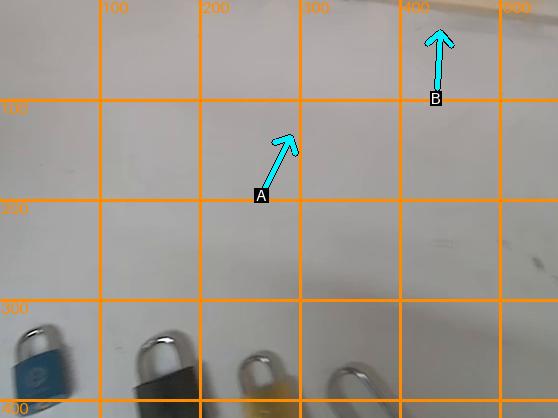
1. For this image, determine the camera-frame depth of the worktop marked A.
~14.1 inches
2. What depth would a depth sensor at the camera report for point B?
~16.3 inches
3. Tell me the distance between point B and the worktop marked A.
~6.3 inches
